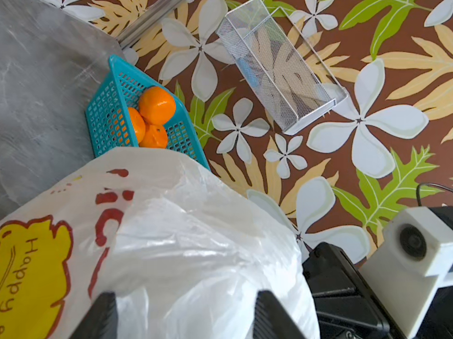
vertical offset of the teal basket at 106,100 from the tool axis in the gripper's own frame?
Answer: The gripper should go 0.093 m down.
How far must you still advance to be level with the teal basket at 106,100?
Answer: Estimated 0.420 m.
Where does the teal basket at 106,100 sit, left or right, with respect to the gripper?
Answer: left
